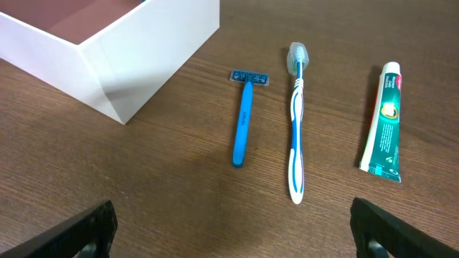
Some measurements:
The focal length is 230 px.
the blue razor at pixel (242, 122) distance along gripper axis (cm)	13.2
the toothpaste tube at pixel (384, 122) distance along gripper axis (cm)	13.5
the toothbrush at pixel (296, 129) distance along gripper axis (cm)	13.1
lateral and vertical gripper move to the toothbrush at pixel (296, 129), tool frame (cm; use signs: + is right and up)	(6.5, -2.3)
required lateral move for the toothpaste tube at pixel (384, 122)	right
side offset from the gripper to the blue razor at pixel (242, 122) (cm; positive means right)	1.4
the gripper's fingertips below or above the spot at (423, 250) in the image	above
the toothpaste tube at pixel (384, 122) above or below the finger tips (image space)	above
